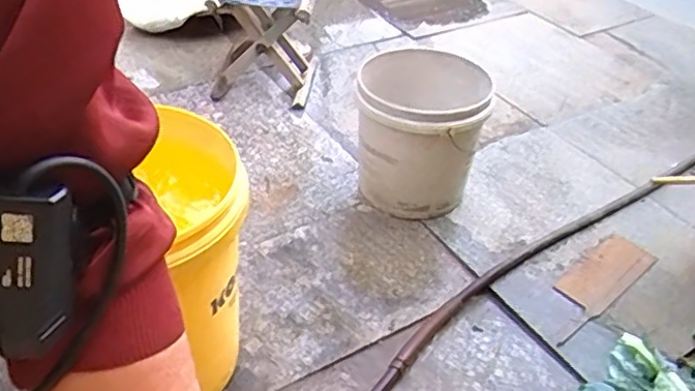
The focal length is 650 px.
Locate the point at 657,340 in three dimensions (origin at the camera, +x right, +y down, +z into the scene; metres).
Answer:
(0.557, 0.262, 1.177)

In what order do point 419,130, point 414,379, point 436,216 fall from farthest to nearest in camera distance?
point 436,216, point 419,130, point 414,379

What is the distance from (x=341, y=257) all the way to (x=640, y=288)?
0.576 meters

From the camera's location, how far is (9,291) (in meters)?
0.254

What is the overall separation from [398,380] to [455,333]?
0.146m

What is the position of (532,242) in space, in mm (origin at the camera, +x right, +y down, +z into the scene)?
(363, 92, 1285)

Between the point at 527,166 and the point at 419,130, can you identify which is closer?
the point at 419,130

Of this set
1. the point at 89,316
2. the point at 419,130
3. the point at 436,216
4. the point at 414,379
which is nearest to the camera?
the point at 89,316

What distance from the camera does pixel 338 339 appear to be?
108.9 centimetres

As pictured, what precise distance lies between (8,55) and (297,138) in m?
1.266

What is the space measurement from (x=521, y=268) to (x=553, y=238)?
0.136m

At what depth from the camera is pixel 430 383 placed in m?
1.046

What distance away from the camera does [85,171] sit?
261 mm

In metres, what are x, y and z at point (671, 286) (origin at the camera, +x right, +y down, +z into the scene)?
(0.619, 0.173, 1.248)

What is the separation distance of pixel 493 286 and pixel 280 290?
0.387m

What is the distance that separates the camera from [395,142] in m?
1.209

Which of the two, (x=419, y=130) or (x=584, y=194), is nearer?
(x=419, y=130)

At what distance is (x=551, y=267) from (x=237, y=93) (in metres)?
0.840

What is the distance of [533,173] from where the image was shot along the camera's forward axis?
145.6cm

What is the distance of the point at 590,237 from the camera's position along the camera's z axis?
1.298 m

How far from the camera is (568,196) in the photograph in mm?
1417

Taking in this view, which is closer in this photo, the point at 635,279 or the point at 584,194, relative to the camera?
the point at 635,279

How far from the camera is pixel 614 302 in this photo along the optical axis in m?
1.199
